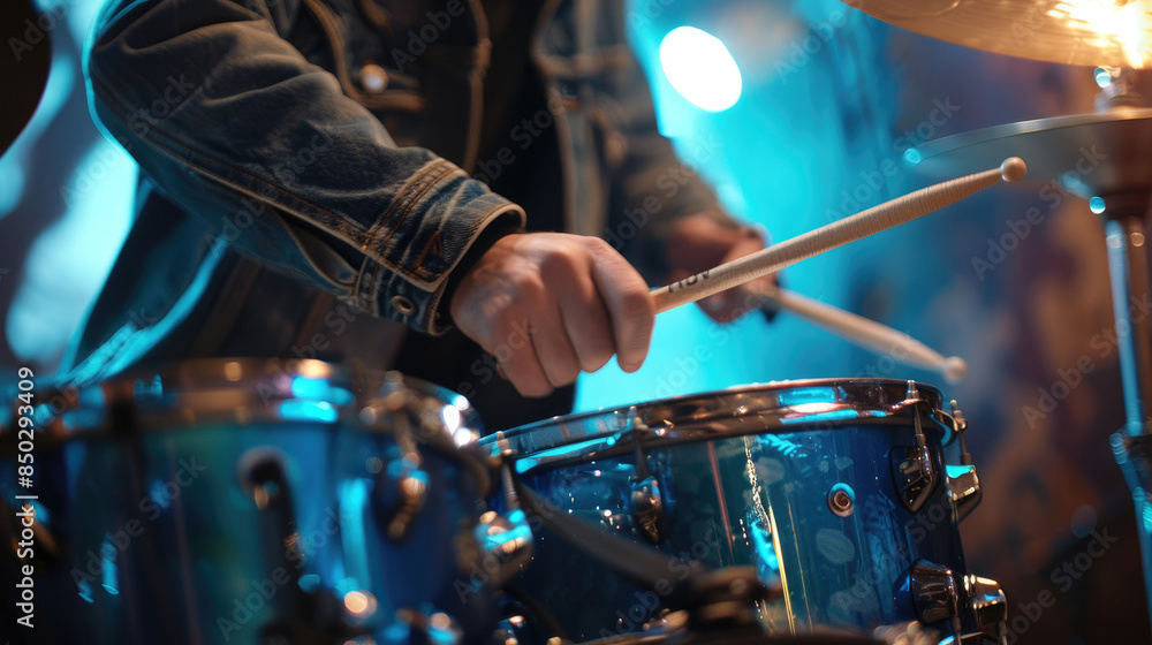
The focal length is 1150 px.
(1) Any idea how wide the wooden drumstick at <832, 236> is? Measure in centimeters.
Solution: About 1.2 cm across.
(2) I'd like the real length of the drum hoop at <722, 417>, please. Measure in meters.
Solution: It's 0.254 m long.
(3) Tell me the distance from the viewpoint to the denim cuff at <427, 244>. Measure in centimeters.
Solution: About 62.9 cm from the camera.
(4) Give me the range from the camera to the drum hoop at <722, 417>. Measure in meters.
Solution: Its depth is about 0.622 m.
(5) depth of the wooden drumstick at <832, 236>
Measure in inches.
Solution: Estimated at 25.0 in.
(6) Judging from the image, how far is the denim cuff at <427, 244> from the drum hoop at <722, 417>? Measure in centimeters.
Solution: It's about 18.6 cm.
